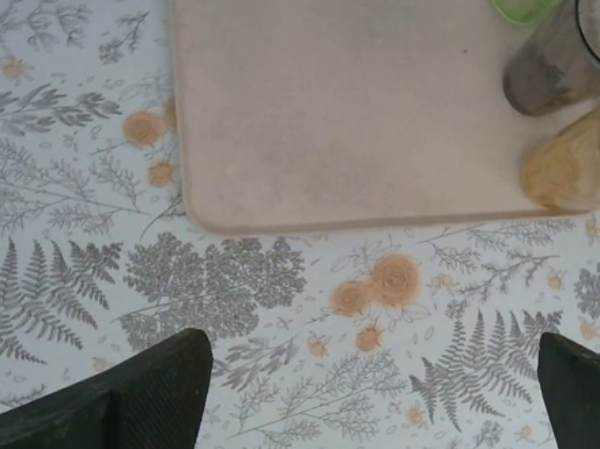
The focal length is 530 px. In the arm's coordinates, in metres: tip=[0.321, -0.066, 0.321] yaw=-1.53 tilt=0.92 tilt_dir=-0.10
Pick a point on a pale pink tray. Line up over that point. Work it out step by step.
Pale pink tray: at (340, 100)
Where the gripper would land: (308, 308)
Offset right in the image ≈ 0.026 m
Offset up in the image ≈ 0.179 m
Image right, in the arm's axes = (cos(yaw), sin(yaw)) = (cos(-1.53), sin(-1.53)) = (0.041, -0.999)
Image up, in the arm's axes = (-sin(yaw), cos(yaw)) = (0.999, 0.041)
Move = offset right × image right + offset up × image up = 0.026 × (0.041, -0.999) + 0.179 × (0.999, 0.041) = (0.180, -0.019) m
Target = tip + move = (0.321, -0.066) + (0.180, -0.019) = (0.501, -0.085) m
Length of the move = √(0.180² + (-0.019)²) = 0.181 m
Lined up already (within 0.02 m)? 0.181 ≥ 0.02, so no
